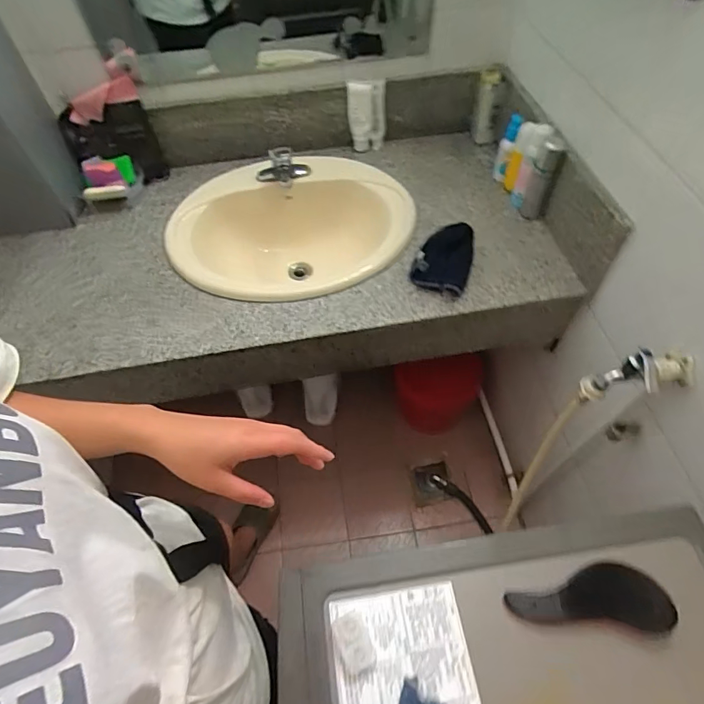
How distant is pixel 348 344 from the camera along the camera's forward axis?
87.7 cm

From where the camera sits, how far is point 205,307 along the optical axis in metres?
0.89

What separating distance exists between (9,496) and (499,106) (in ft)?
3.83

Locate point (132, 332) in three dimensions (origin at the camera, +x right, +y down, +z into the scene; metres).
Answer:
(-0.413, -0.036, 0.860)

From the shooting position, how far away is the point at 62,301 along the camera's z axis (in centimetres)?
92.5

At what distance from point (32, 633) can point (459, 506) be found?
1.32 metres

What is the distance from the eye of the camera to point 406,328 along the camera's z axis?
861mm

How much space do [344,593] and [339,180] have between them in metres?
0.89

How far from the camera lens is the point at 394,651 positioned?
520 mm

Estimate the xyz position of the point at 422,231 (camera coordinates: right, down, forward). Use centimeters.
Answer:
(15.1, -25.9, 97.8)

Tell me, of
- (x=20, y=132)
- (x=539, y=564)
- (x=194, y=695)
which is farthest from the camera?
(x=20, y=132)

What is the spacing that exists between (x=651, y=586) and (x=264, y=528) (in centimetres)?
113.2

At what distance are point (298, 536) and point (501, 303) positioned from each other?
3.199 ft

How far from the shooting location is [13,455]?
27.4 cm

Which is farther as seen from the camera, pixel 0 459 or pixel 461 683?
pixel 461 683

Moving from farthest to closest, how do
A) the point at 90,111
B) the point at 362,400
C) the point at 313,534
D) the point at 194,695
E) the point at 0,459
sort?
1. the point at 362,400
2. the point at 313,534
3. the point at 90,111
4. the point at 194,695
5. the point at 0,459

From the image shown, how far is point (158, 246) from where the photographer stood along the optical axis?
98.3 cm

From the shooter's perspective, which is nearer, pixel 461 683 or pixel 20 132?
pixel 461 683

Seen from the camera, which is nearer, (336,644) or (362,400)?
(336,644)

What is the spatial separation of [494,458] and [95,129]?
4.637 feet

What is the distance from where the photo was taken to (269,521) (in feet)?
4.70

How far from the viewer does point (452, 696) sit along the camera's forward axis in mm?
497

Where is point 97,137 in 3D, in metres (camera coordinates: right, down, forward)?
(-0.585, -0.492, 1.050)
